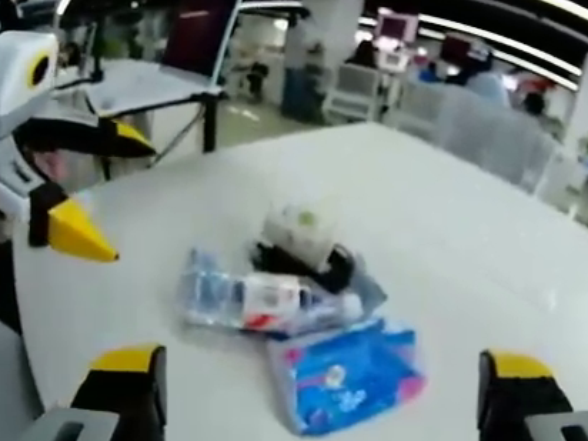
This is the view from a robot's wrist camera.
depth of the monitor at <204, 34>	56 cm.
the spot at pixel <483, 107> distance from the monitor at <204, 34>	108 cm.
point-to-point distance the spot at pixel <134, 401>–the spot at pixel <234, 226>	38 cm.
dist the spot at pixel <211, 313> to the spot at pixel <274, 150>	51 cm.
farther from viewpoint the spot at pixel <234, 226> vs the spot at pixel <274, 150>	The spot at pixel <274, 150>.
foreground pick, the spot at pixel <510, 29> vs the spot at pixel <134, 401>	The spot at pixel <134, 401>.
the spot at pixel <483, 107> compared to the spot at pixel <99, 117>, nearer	The spot at pixel <99, 117>.
depth reading for the spot at pixel <211, 313>	27 cm.
